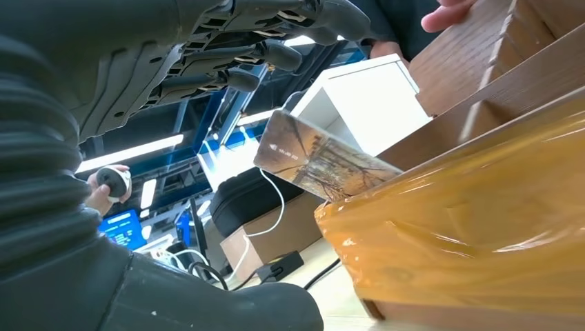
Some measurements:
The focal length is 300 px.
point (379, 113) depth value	469 millimeters
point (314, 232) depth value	663 millimeters
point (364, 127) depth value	453 millimeters
